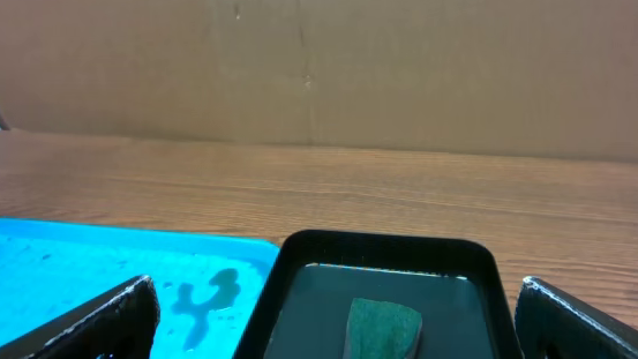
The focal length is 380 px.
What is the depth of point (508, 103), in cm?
54.6
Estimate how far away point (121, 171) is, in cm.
59.4
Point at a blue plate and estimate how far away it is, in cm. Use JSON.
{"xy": [44, 264], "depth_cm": 39.1}
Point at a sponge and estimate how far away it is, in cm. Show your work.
Location: (385, 323)
Edge pixels: (346, 332), (418, 343)
Size in the image = √((418 - 346)² + (343 - 332)²) = 73 px
True size ≈ 5.5 cm
Depth = focal length × true size / size in the image = 380 × 5.5 / 73 = 28.6 cm
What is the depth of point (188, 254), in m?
0.400
